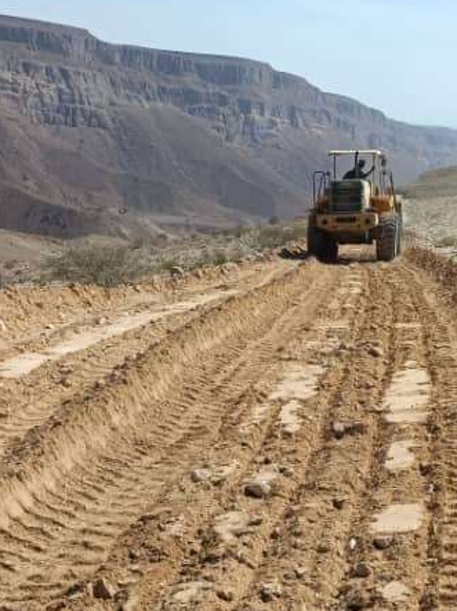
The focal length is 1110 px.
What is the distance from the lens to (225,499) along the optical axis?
7117 millimetres

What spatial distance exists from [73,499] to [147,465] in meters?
0.85

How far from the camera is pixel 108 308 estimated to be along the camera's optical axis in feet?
57.9

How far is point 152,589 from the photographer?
18.8 ft

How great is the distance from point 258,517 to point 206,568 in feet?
3.02

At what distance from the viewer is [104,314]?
16.9 meters

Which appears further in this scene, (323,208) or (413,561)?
(323,208)

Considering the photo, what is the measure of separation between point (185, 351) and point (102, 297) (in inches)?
259

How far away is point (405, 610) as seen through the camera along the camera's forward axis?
5155 millimetres

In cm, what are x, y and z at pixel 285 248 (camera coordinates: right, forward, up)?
(153, 3023, 151)

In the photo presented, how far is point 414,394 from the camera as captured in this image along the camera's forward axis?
10094mm

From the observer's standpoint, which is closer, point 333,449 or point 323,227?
point 333,449

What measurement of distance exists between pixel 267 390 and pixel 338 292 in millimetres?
8356

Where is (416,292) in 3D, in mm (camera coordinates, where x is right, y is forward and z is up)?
(3083, 18250, 227)

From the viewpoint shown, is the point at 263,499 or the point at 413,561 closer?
the point at 413,561

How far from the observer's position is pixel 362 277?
2137 centimetres

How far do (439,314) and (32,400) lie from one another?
23.0ft

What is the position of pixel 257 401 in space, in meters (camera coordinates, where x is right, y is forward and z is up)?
(0.26, 10.10, -0.87)

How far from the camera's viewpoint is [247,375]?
37.7ft

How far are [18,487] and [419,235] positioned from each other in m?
27.3

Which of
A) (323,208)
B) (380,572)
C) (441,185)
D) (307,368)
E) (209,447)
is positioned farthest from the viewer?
(441,185)

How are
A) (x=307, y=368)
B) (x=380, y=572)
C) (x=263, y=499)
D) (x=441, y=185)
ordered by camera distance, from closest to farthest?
(x=380, y=572), (x=263, y=499), (x=307, y=368), (x=441, y=185)

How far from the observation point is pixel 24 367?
12.3 meters
